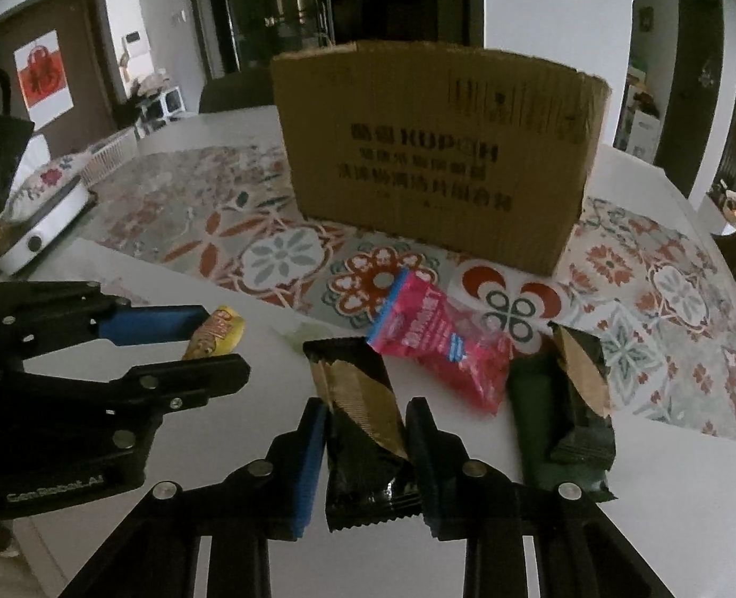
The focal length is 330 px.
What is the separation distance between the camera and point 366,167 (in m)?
0.227

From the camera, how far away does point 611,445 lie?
117 mm

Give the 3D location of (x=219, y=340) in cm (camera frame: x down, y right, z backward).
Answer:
(1.7, -6.3, -12.8)

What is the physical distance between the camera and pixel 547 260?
0.688ft

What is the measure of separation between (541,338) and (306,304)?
0.518ft

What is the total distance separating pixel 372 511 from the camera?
0.088 m

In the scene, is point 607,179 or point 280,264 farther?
point 607,179

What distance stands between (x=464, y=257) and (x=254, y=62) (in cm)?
195.0

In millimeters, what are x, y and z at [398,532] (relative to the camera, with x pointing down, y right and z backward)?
(105, 14, -120)

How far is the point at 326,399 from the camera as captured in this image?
12.4 cm

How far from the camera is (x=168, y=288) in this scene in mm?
248

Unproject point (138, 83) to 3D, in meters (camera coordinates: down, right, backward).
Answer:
(-1.450, -1.494, -1.400)

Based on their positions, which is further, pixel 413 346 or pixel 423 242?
pixel 423 242

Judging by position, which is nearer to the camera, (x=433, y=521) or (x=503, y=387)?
(x=433, y=521)

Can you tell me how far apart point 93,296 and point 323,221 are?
20.7 centimetres

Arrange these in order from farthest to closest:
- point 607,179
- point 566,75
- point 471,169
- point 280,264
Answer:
point 607,179 → point 280,264 → point 471,169 → point 566,75

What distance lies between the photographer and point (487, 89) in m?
0.148

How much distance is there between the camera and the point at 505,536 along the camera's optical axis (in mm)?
50

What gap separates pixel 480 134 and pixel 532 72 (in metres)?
0.053

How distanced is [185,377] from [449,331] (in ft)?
0.421

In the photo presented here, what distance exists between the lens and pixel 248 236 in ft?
0.939

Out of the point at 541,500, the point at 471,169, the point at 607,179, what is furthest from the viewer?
the point at 607,179

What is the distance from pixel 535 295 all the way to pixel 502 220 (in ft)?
0.191
